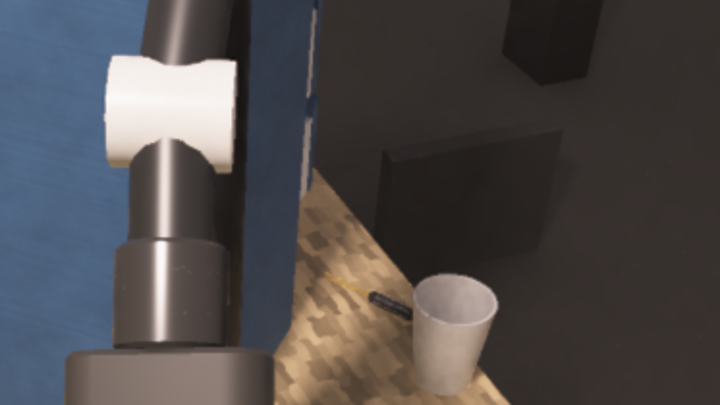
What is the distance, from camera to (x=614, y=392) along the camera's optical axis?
2.633 meters

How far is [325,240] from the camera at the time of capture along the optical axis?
1.541 metres

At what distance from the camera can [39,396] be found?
1.159 meters

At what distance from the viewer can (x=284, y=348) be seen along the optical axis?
136.3 cm

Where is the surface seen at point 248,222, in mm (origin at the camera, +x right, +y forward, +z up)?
(-103, 1150, -18)

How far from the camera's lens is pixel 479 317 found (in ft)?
4.339

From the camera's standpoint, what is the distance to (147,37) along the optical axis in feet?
2.115

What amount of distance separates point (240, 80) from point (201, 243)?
7.67 inches

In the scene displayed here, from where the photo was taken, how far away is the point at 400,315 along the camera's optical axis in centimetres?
141.7

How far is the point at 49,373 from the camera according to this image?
44.78 inches

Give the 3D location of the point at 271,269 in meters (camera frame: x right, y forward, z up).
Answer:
(-0.089, 1.261, -0.067)
